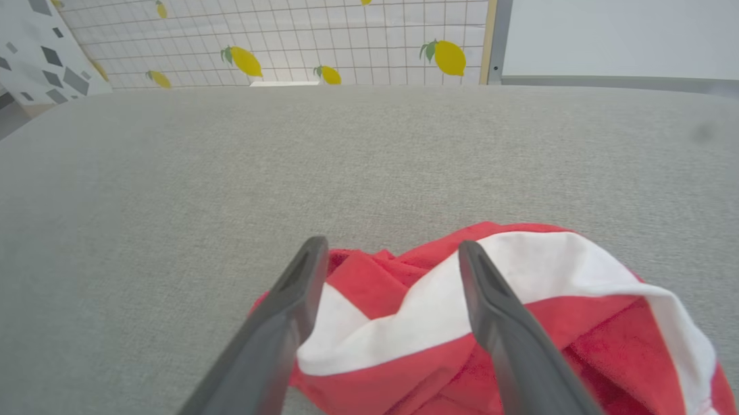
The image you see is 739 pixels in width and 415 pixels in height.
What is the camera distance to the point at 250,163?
1.095ft

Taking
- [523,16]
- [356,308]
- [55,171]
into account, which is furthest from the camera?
[523,16]

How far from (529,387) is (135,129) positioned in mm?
495

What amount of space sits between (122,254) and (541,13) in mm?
1013

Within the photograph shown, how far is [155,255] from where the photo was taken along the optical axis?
0.879ft

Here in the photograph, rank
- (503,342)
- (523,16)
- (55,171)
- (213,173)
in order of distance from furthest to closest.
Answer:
(523,16) > (55,171) > (213,173) > (503,342)

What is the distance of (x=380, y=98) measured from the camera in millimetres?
415

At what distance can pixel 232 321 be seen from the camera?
22.3 cm

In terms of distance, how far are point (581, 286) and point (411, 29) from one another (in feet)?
2.77

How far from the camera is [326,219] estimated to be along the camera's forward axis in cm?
27.0

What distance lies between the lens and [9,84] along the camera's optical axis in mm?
1265

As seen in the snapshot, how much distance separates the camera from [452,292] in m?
0.14

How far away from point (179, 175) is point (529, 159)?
331mm

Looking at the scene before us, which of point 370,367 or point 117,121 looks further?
point 117,121

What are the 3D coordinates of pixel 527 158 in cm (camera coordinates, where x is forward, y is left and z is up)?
(29.4, -14.0, 4.4)

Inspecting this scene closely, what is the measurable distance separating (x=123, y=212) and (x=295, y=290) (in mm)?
302

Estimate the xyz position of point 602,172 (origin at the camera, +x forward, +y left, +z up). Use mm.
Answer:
(274, -195, 30)

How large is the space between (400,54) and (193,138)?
65.2 centimetres

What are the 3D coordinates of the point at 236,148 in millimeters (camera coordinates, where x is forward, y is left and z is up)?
(355, 139, 61)

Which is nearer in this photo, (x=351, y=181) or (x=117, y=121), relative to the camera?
(x=351, y=181)

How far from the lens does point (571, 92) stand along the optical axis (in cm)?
38.1

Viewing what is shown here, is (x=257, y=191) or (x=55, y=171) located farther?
(x=55, y=171)

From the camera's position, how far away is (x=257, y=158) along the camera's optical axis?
33.8 centimetres
